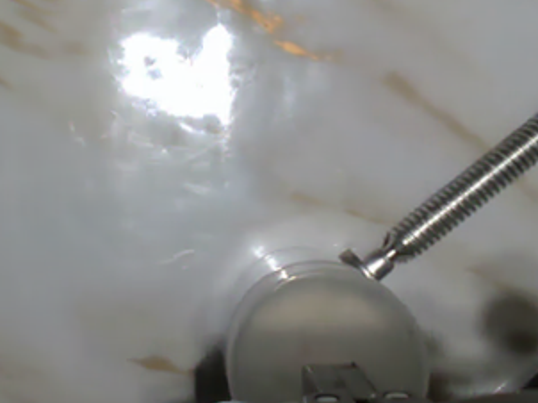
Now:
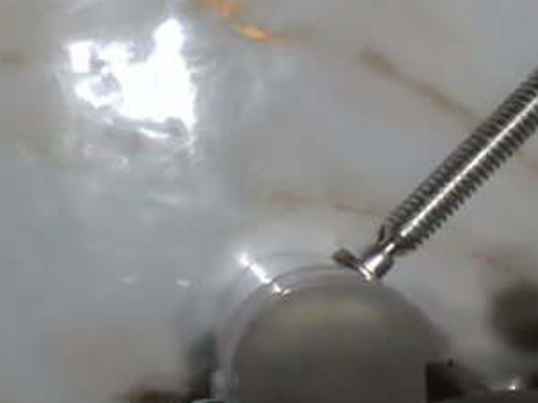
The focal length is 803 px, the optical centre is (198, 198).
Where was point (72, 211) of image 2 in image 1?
[112, 190]
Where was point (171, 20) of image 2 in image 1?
[220, 29]
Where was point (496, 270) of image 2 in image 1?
[486, 284]
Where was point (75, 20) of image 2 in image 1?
[134, 21]
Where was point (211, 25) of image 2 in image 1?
[254, 38]
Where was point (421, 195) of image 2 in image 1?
[425, 209]
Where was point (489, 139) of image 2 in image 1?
[492, 166]
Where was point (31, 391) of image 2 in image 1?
[58, 346]
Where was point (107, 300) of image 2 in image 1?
[135, 273]
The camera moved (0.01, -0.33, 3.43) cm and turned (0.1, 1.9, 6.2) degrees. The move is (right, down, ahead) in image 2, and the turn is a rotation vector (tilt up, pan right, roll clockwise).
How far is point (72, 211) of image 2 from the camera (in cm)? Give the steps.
Same point in image 1: (112, 190)
Lens distortion: small
Corrected for the turn = (112, 190) rotated by (-0.1, -1.9, -6.2) degrees = (85, 202)
Parallax in x = 85 - 72 = 13 px
Pixels from centre = 85 - 198 = -113 px
Depth = (focal length * move right - pixels from centre * move ahead) / parallax = (803 * 0.01 - (-113) * 3.43) / 13 = (8.03 - (-387.59)) / 13 = 395.62 / 13 = 30.4 cm
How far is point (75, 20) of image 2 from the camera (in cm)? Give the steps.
Same point in image 1: (134, 21)
Lens distortion: small
Corrected for the turn = (134, 21) rotated by (-0.1, -1.9, -6.2) degrees = (88, 31)
Parallax in x = 88 - 75 = 13 px
Pixels from centre = 88 - 198 = -110 px
Depth = (focal length * move right - pixels from centre * move ahead) / parallax = (803 * 0.01 - (-110) * 3.43) / 13 = (8.03 - (-377.3)) / 13 = 385.33 / 13 = 29.6 cm
